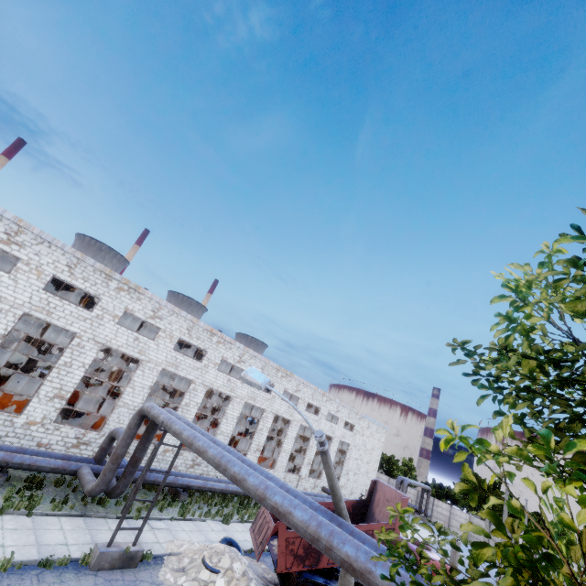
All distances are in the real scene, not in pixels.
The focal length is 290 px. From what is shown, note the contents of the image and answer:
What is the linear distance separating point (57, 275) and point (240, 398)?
17.3 m

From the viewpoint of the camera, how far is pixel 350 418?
40719 mm

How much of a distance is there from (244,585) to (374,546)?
29.8 ft

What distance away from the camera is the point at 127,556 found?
11180mm

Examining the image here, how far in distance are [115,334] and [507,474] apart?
22.6 metres

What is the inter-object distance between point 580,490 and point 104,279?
2281cm

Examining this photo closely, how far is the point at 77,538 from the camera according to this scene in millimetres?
11664

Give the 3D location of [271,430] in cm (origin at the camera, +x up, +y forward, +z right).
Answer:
(-2390, 5081, -373)

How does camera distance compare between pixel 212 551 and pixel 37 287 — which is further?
pixel 37 287

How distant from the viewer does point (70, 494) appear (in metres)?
14.5

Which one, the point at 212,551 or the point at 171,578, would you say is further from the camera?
the point at 212,551

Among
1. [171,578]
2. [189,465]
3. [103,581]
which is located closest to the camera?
[103,581]

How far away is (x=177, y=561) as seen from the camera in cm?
1270

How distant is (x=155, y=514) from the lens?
16.0 metres

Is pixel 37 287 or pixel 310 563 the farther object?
pixel 37 287

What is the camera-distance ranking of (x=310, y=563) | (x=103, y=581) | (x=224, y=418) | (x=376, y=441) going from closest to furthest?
1. (x=103, y=581)
2. (x=310, y=563)
3. (x=224, y=418)
4. (x=376, y=441)

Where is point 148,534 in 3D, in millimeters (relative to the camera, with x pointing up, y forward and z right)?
(-11490, 13953, -6868)

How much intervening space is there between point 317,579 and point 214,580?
14.7 feet

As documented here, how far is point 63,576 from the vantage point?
9.70 meters

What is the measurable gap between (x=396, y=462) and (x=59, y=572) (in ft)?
236

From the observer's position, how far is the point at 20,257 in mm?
16500

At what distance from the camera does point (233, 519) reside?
1941 cm

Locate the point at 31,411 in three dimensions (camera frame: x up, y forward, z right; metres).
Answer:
(-6.82, 16.86, -15.04)
